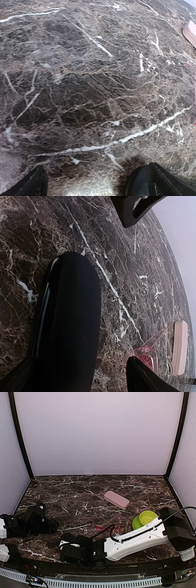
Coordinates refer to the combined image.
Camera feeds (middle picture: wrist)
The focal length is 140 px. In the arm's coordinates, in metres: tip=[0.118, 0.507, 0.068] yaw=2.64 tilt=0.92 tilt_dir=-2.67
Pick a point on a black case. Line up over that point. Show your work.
Black case: at (70, 318)
Going straight down, the gripper lands at: (69, 361)
Gap right in the image: about 0.000 m
Gap up in the image: about 0.037 m
Image right, in the arm's axes = (cos(yaw), sin(yaw)) = (cos(2.64), sin(2.64)) = (-0.877, 0.481)
Image up, in the arm's axes = (-sin(yaw), cos(yaw)) = (-0.481, -0.877)
Move = gap right * image right + gap up * image up = 0.000 * (-0.877, 0.481) + 0.037 * (-0.481, -0.877) = (-0.018, -0.032) m
Target = tip + move = (0.118, 0.507) + (-0.018, -0.032) = (0.100, 0.475) m
Distance to move = sqrt((-0.018)^2 + (-0.032)^2) = 0.037 m
Lined up before moving (within 0.02 m)? 0.037 >= 0.02, so no
